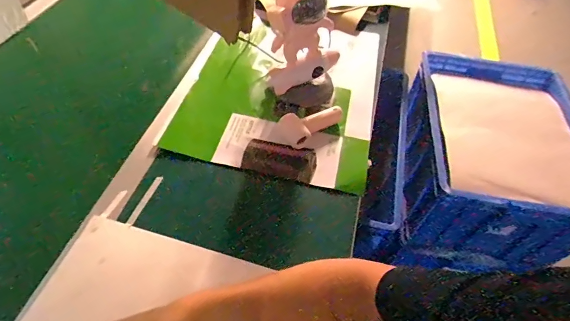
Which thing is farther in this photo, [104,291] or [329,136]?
[329,136]

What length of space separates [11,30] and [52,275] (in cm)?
58.9

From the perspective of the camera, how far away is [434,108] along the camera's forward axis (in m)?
1.194

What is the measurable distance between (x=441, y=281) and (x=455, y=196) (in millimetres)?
592

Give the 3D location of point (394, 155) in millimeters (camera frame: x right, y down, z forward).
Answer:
(307, -13, 1035)

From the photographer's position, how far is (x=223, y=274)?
1.695ft

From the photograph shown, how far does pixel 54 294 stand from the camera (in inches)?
18.48

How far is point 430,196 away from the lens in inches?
40.12

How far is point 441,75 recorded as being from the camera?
1736 mm

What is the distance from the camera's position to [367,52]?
3.146 feet

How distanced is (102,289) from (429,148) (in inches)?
34.92

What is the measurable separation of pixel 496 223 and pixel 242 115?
30.18 inches

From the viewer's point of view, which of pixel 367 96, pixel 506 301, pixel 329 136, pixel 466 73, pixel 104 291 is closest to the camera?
pixel 506 301

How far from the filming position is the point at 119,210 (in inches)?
22.14

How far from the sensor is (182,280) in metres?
0.508

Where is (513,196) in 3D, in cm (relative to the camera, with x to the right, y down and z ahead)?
(65.1, 10.3, 105.3)

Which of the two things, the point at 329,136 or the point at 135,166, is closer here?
the point at 135,166

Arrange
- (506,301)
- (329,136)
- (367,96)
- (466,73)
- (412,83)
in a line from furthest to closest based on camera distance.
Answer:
(466,73)
(412,83)
(367,96)
(329,136)
(506,301)

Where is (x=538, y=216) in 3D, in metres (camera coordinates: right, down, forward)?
(0.660, 0.146, 0.965)

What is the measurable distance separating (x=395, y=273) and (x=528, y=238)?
2.469ft

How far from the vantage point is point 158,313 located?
1.266ft

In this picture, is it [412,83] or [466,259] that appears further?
[412,83]

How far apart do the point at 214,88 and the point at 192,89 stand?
45 mm
